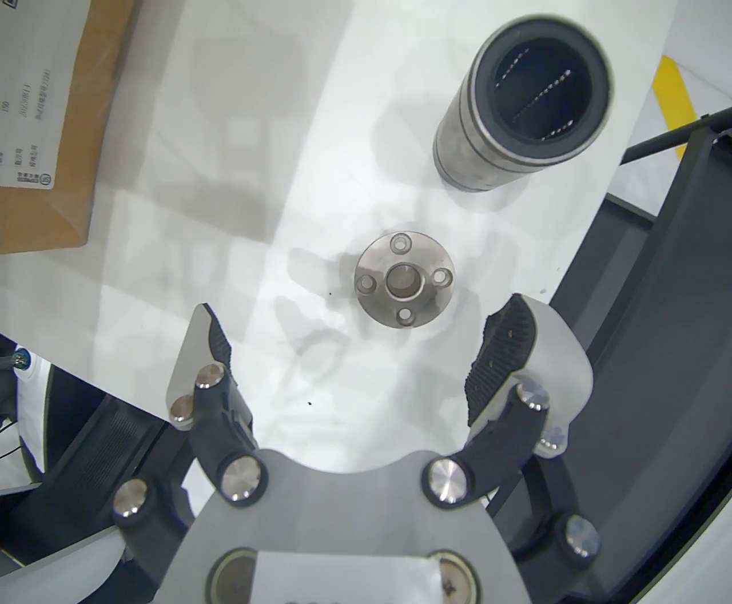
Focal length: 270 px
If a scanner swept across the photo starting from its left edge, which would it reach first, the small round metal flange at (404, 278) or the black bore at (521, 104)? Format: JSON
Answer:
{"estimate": "the small round metal flange"}
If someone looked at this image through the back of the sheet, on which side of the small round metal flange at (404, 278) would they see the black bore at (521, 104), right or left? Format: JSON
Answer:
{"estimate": "left"}
